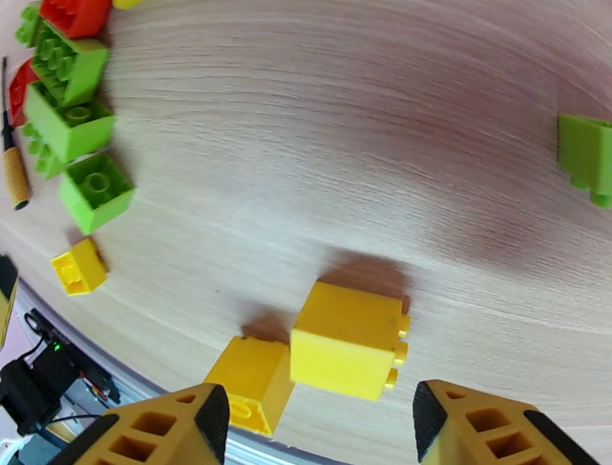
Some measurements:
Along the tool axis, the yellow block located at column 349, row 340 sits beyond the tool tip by 2.4cm.
